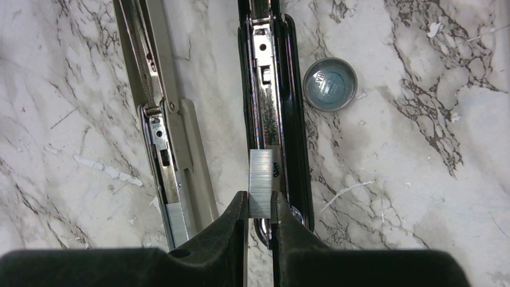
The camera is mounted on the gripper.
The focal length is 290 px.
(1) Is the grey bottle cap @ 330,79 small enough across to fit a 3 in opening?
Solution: yes
